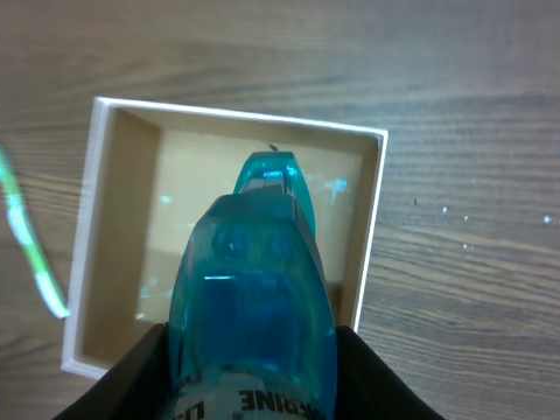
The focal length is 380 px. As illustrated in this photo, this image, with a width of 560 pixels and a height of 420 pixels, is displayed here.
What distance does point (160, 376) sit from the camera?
7.2 centimetres

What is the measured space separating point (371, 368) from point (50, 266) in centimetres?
37.7

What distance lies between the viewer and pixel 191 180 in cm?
34.2

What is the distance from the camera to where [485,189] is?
318 mm

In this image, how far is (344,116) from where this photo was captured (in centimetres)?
32.8

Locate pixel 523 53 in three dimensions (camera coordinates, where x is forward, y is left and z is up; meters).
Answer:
(0.314, -0.193, 0.125)

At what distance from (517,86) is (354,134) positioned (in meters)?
0.17

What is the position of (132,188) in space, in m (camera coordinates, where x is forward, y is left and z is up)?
(0.300, 0.121, 0.018)

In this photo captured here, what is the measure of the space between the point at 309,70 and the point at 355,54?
0.04 m

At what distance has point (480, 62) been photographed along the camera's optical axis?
317 mm

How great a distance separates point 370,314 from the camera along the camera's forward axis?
0.33 meters

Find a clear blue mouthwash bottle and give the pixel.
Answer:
(253,292)

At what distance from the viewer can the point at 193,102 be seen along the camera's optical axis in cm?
34.2

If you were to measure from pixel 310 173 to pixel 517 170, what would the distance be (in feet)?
0.54

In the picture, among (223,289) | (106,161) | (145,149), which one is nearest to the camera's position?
(223,289)

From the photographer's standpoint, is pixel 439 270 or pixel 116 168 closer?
pixel 116 168

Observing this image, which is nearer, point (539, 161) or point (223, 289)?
point (223, 289)

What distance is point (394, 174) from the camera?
1.066 ft
